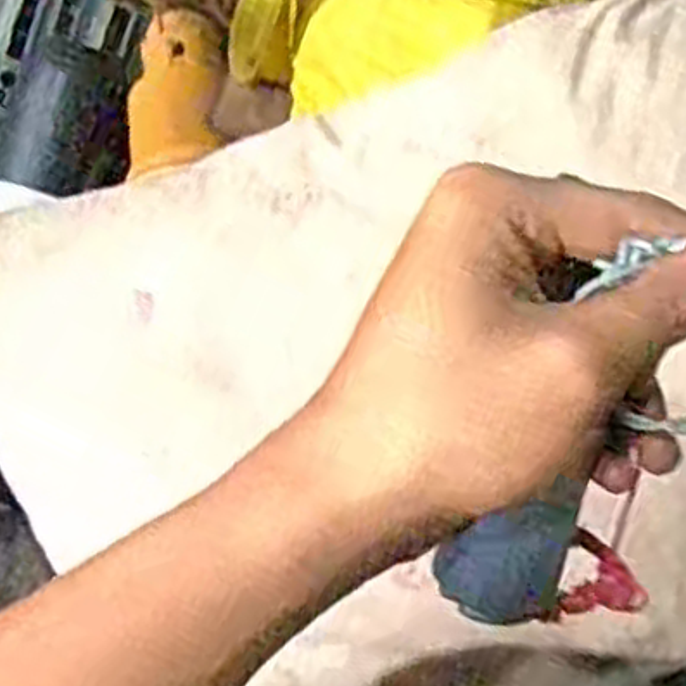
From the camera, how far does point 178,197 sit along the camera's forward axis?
639 mm

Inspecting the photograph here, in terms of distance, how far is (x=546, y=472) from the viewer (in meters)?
0.286

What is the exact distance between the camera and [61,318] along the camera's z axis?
0.629 metres

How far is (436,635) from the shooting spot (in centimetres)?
58.3

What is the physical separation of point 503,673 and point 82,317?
0.906ft

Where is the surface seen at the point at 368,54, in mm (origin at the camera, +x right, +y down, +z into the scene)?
(16, -173, 721)

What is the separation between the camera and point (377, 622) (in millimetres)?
581

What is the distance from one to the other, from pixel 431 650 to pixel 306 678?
0.061m

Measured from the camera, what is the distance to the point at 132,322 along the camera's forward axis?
618 mm

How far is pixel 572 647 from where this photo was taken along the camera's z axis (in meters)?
0.585

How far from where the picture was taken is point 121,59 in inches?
33.29

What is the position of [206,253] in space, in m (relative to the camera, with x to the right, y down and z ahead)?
(-0.068, -0.046, 0.620)

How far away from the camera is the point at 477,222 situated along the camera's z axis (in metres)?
0.293

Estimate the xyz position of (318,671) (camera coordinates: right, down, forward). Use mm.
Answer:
(-11, 158, 590)

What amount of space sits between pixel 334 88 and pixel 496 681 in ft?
1.174
